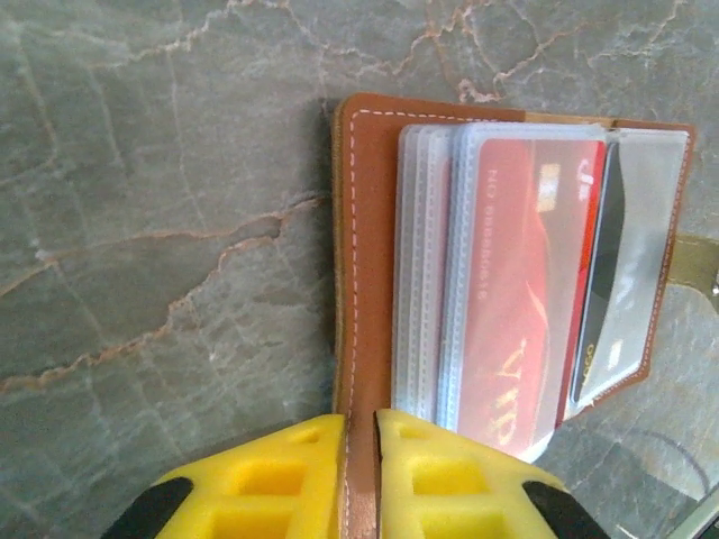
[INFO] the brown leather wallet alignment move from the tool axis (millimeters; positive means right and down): (2, -61)
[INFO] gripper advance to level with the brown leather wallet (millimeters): 19
